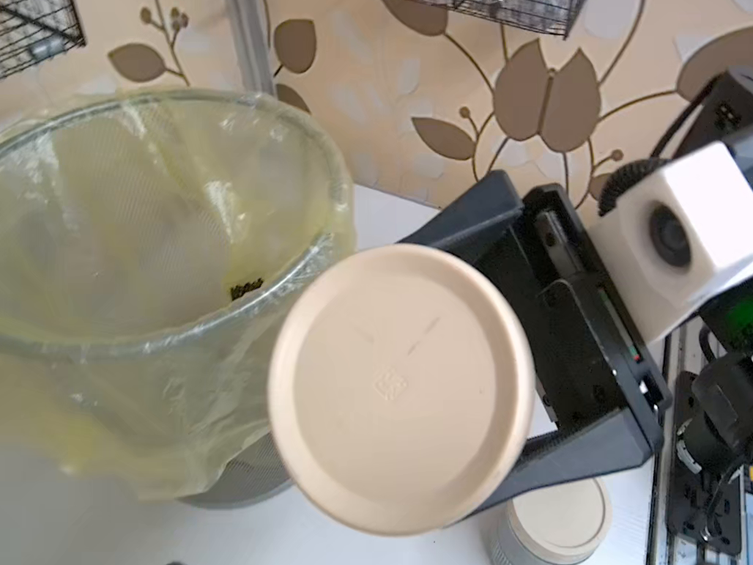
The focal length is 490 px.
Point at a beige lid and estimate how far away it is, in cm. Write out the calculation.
Location: (401, 377)
Opposite edges: (301, 488), (498, 291)
Apparent size = sqrt((498 - 301)^2 + (488 - 291)^2) = 279 px
True size ≈ 8.0 cm
Depth = focal length * true size / apparent size = 490 * 8.0 / 279 = 14.1 cm
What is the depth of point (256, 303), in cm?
28.7
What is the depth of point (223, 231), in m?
0.452
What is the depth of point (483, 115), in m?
0.732
